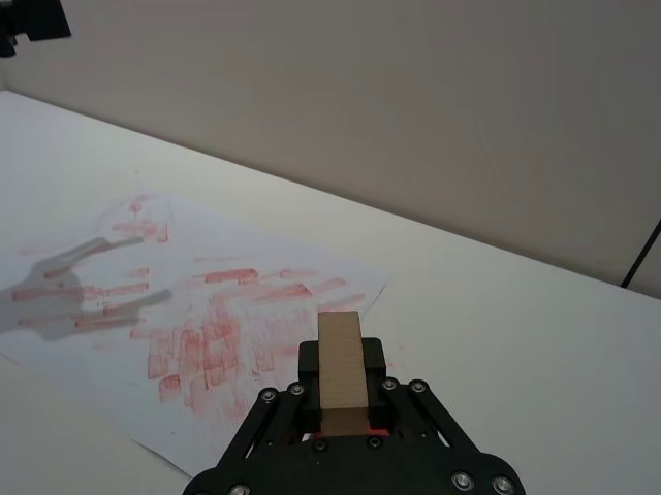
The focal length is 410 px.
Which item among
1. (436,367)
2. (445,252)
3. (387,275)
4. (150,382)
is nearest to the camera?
(150,382)

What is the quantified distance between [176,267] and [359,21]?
11.02 inches

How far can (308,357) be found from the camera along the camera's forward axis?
0.157 meters

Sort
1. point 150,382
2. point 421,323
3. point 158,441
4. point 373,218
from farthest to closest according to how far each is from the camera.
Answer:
point 373,218 → point 421,323 → point 150,382 → point 158,441

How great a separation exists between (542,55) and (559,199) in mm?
126

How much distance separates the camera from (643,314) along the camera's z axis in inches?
13.04

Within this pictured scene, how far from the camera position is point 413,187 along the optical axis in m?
0.425

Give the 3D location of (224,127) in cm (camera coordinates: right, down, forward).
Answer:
(-13.4, -15.0, 50.2)

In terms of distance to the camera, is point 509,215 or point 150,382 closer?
point 150,382

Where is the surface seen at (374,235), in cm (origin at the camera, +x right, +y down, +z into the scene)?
(4.1, -1.2, 39.8)

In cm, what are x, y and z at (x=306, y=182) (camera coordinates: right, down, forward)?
(-3.1, -7.8, 48.2)

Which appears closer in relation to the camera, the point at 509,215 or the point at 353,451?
the point at 353,451

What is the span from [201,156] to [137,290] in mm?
262

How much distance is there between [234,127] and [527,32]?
326 millimetres

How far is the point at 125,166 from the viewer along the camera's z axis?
0.486m

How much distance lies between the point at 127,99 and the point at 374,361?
56.4 centimetres

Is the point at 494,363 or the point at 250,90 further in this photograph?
the point at 250,90

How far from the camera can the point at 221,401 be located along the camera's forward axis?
0.239 m

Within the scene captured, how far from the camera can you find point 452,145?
1.277 ft

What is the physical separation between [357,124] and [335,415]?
1.110 ft

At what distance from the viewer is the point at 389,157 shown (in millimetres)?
422

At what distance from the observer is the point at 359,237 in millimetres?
393

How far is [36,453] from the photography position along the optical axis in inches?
8.16
